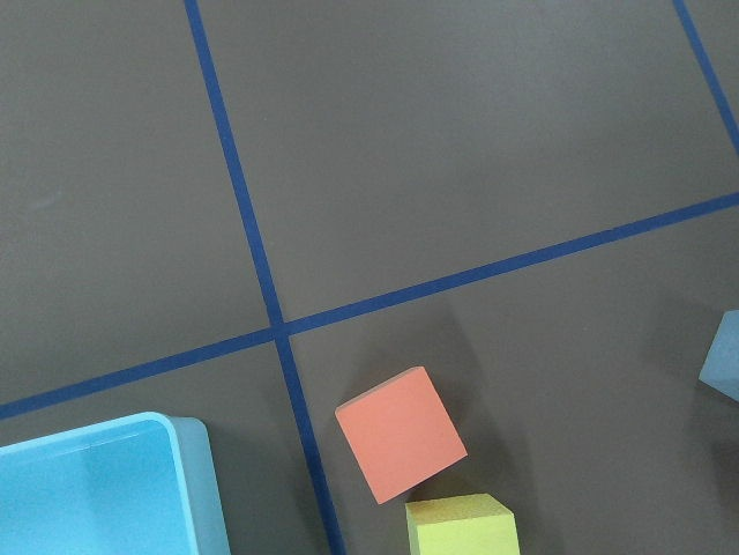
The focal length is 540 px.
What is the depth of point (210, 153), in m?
0.413
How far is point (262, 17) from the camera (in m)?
0.434
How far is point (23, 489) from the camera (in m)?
0.365
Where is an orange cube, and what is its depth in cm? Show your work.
Location: (401, 434)
Endpoints: (375, 386), (423, 478)
Span in pixels = √((423 - 375)² + (478 - 386)²) = 104 px
Real span ≈ 6.2 cm
Depth = focal length · real span / span in pixels = 540 · 6.2 / 104 = 32.2 cm
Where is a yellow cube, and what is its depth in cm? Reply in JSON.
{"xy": [468, 525], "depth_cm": 32.3}
